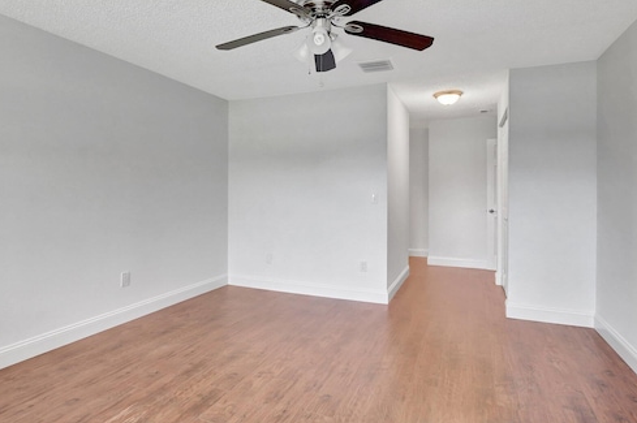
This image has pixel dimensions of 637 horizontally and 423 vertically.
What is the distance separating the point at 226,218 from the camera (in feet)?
16.4

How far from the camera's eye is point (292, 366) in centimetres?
280

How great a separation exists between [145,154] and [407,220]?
3.62 meters

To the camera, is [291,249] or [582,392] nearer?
[582,392]

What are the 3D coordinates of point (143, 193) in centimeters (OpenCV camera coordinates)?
(-174, -19, 376)

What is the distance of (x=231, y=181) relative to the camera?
16.5 feet

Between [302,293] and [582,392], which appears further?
[302,293]

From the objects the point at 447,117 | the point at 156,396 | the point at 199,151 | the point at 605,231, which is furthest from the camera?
the point at 447,117

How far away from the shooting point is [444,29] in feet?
9.03

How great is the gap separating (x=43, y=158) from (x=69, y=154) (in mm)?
209

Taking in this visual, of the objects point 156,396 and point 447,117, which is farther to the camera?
point 447,117

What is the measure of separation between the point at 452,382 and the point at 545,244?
6.04 ft

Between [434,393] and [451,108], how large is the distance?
407 cm

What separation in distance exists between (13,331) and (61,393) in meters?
0.74

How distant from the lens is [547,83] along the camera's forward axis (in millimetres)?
3576

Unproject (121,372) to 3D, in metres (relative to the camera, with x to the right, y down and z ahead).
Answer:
(-1.36, 1.11, 2.68)

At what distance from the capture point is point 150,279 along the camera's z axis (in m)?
3.90

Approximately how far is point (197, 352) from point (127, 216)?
147 cm

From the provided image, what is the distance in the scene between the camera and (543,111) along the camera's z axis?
142 inches

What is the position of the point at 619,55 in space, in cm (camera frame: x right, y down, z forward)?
(232, -121, 291)

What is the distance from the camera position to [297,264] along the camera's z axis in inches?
186

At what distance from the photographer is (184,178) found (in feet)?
14.0

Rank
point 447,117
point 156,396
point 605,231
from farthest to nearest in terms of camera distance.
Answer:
point 447,117
point 605,231
point 156,396
